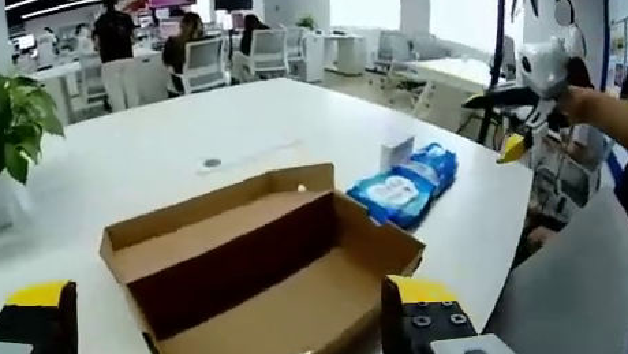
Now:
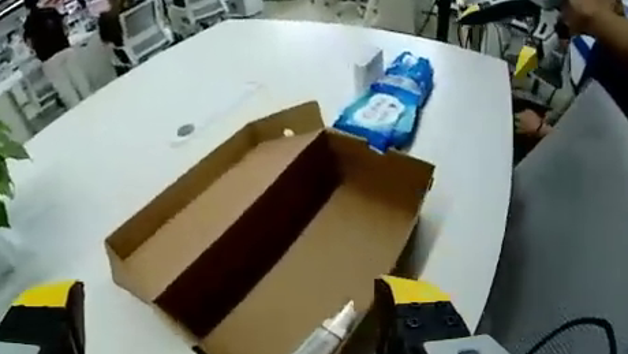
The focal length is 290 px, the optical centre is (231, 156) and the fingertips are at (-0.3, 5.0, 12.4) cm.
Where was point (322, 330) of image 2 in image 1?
out of view
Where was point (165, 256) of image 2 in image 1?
[154, 255]
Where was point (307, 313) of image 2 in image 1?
[264, 349]
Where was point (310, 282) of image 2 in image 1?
[277, 323]
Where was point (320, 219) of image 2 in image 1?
[307, 272]
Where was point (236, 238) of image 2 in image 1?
[221, 259]
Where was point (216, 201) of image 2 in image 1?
[216, 227]
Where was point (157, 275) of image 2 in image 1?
[139, 266]
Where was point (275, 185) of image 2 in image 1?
[269, 225]
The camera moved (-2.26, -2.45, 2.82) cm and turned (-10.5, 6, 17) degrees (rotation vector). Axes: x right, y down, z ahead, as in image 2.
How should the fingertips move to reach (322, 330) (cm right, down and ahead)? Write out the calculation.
In image 1: out of view, so can't triangulate
Depth ≈ 22.9 cm
Right of the camera ≈ 8.7 cm
Down from the camera ≈ 16.5 cm
From the fingertips = (right, down, depth) − fingertips = (8.7, 16.5, 22.9) − (-0.3, 5.0, 12.4) = (9.0, 11.5, 10.5) cm
Between the fingers? no
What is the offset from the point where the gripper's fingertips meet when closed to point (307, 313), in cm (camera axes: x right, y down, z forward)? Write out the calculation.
In image 1: (264, 349)
Lens distortion: too large to triangulate
Depth ≈ 26.9 cm
Right of the camera ≈ 8.2 cm
Down from the camera ≈ 16.8 cm
From the fingertips = (right, down, depth) − fingertips = (8.2, 16.8, 26.9) − (-0.3, 5.0, 12.4) = (8.5, 11.8, 14.5) cm
Between the fingers? no
